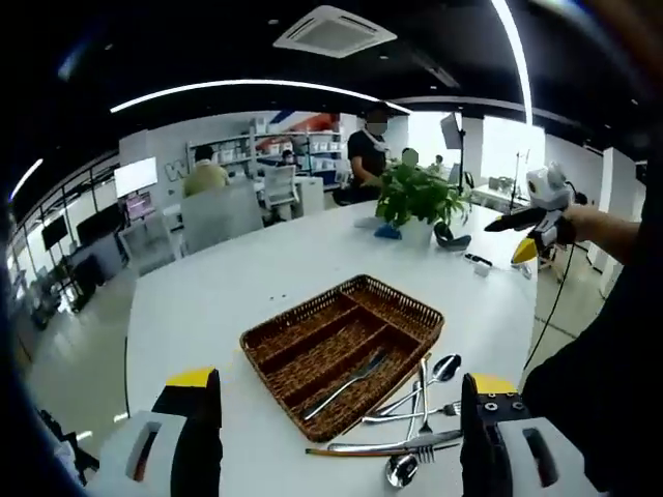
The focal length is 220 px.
Question: distance camera the green potted plant at pixel (x=416, y=202)
Reply in plain English.
Answer: Roughly 70.3 cm from the viewpoint.

Question: What's the camera depth reading for the brown wicker cutlery tray at pixel (x=400, y=303)? Reply in plain English.
Answer: Close to 49.9 cm.

Question: Tell which is farther away: the round white table at pixel (x=259, y=265) or pixel (x=414, y=396). Reply in plain English.
Answer: Farther: the round white table at pixel (x=259, y=265)

